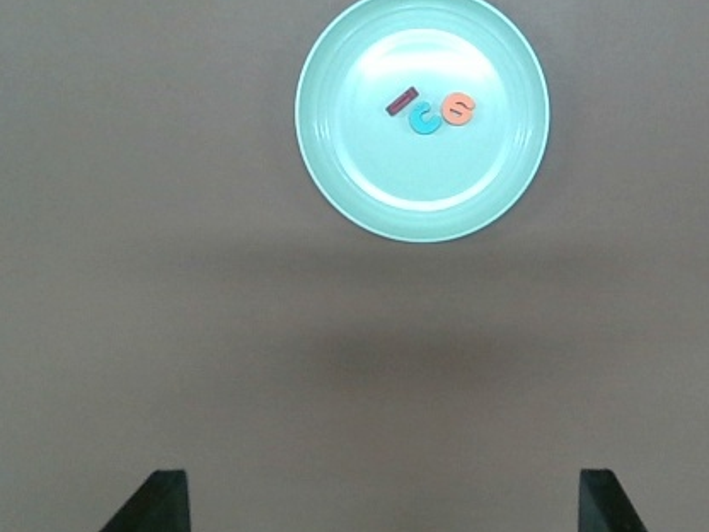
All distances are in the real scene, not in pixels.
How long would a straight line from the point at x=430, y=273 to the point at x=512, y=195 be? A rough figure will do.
Approx. 10 centimetres
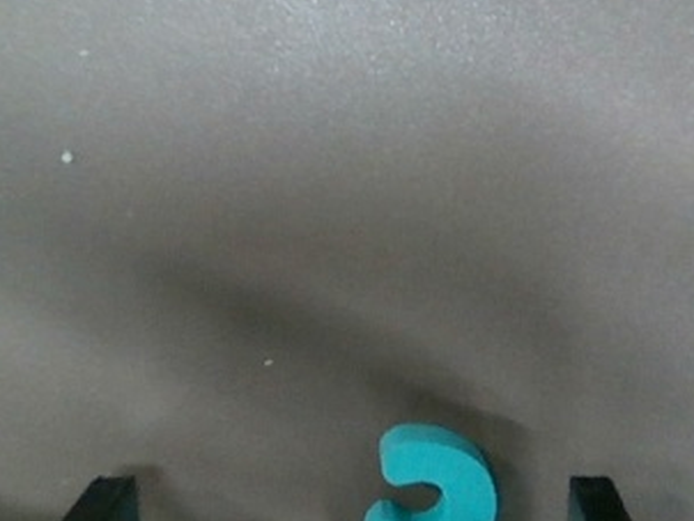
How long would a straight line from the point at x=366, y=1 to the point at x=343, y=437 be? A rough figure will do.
Approx. 8 centimetres
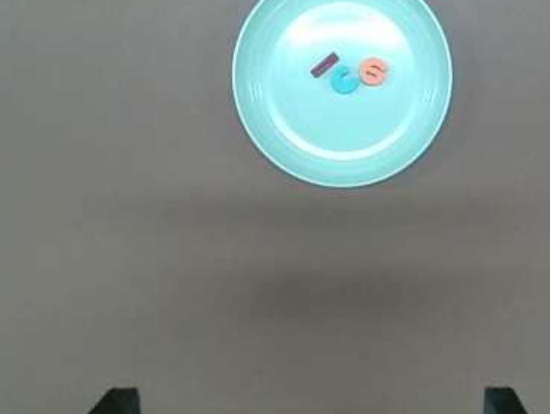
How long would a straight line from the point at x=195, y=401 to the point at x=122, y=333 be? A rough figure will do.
Approx. 10 centimetres
